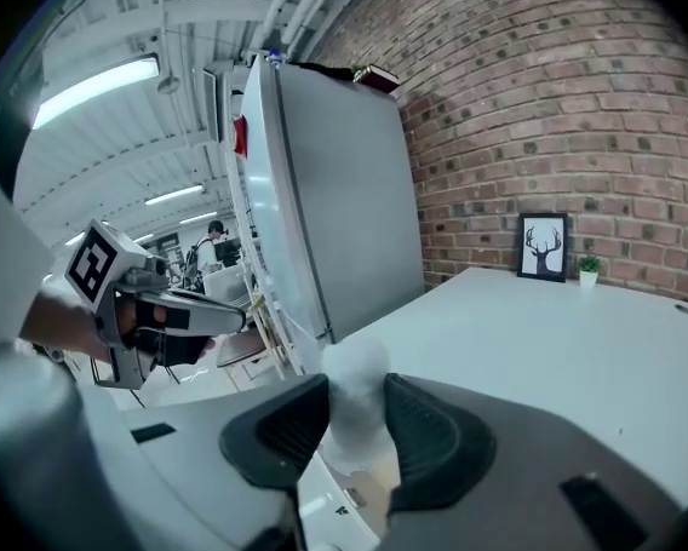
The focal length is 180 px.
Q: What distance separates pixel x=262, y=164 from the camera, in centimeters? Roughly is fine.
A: 45 centimeters.
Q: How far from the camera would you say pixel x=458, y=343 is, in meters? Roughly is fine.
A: 0.28 meters.
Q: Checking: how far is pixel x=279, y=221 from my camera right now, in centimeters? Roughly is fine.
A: 45 centimeters.
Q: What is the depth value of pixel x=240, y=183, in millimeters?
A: 801 millimeters.
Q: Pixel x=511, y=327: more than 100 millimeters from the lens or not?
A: Yes.
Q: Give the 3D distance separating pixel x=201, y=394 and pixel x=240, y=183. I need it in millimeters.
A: 1642 millimeters.
